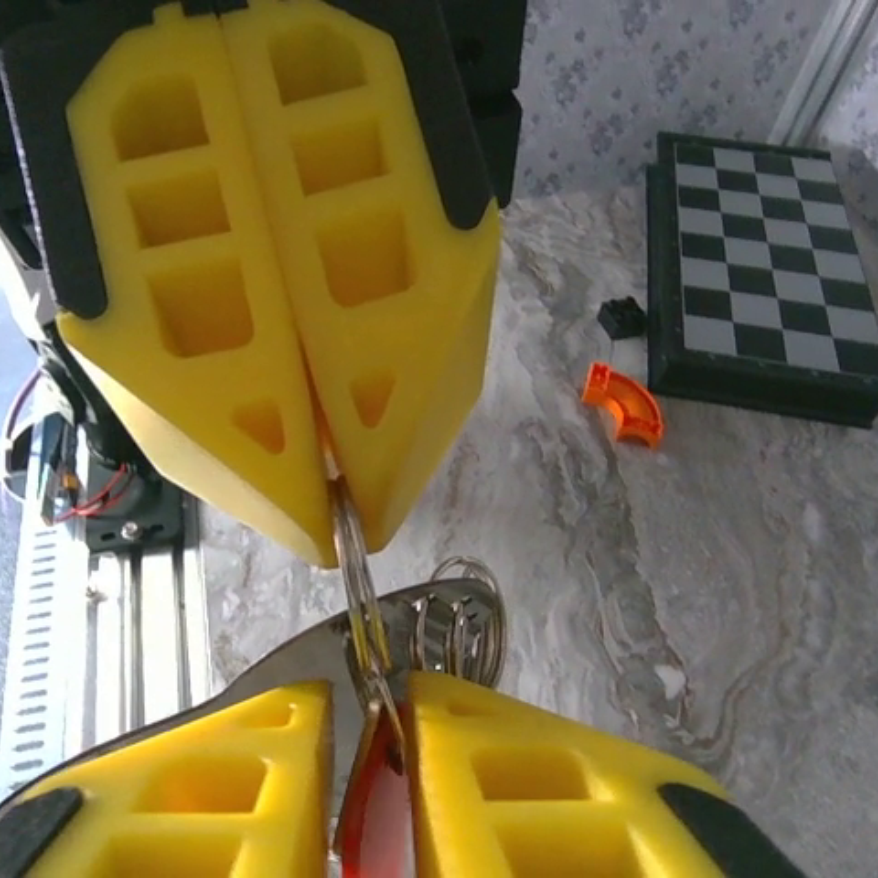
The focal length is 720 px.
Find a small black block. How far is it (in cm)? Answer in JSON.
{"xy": [622, 319], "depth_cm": 64.1}
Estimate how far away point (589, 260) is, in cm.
71.4
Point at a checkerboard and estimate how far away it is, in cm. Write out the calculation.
Pixel: (760, 300)
Edges: (650, 280), (866, 280)
Apparent size = 866 - 650 = 216 px
True size ≈ 18.6 cm
Depth = focal length · true size / apparent size = 720 · 18.6 / 216 = 62.0 cm
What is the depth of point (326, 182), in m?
0.085
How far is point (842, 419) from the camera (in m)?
0.579
